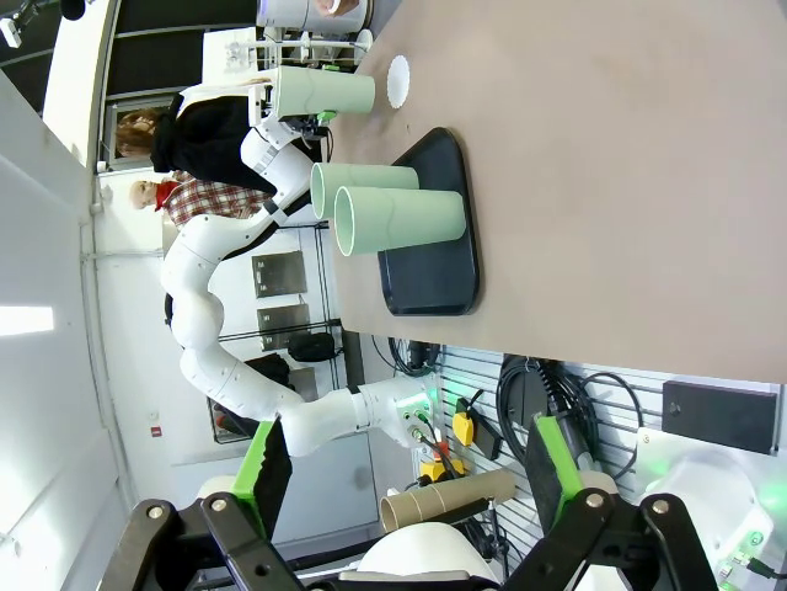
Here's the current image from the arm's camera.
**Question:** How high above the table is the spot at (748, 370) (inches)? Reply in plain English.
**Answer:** Relative to the table, the height of the spot at (748, 370) is 0.0 in.

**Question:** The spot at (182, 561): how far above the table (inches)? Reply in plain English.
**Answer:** Measured up from the table, the spot at (182, 561) is at 13.4 in.

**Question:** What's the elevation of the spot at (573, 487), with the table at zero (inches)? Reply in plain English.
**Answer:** The spot at (573, 487) is 9.5 in above the table.

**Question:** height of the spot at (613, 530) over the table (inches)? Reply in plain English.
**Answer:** Measured up from the table, the spot at (613, 530) is at 9.5 in.

